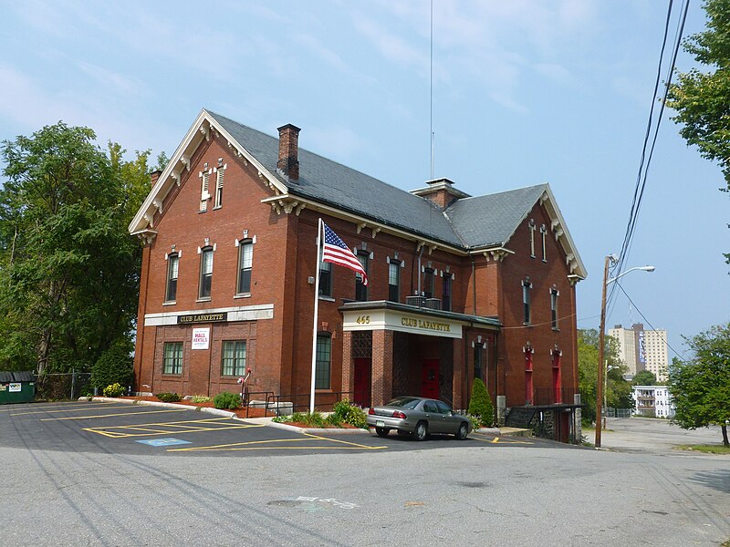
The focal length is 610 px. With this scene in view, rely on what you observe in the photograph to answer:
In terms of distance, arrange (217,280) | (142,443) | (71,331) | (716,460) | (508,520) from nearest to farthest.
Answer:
(508,520)
(142,443)
(716,460)
(217,280)
(71,331)

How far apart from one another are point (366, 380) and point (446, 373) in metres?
3.84

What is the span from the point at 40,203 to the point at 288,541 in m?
34.6

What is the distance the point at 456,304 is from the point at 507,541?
26.8m

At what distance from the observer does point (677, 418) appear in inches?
1588

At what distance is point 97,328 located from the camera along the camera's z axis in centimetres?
3466

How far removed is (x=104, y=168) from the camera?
117ft

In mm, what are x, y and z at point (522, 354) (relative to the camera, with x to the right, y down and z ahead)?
(8973, 4603, 34969)

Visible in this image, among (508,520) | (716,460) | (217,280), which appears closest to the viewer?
(508,520)

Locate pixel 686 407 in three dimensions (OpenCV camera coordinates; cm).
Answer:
(2091, 875, 3988)

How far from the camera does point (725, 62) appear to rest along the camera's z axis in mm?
14906

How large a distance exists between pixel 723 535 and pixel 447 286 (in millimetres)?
25309

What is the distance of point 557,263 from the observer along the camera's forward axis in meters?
40.6

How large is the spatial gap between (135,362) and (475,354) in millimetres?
17436

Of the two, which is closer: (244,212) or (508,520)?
(508,520)

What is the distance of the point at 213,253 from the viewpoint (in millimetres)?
28547

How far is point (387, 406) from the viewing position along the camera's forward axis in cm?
2116

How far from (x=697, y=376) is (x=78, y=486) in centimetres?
4004

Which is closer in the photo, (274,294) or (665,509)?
(665,509)

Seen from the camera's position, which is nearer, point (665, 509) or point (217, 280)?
point (665, 509)

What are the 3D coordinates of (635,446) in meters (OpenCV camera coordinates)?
(18.87, 12.06, 42.78)

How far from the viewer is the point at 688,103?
1568 centimetres

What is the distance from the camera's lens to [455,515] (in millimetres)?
8883
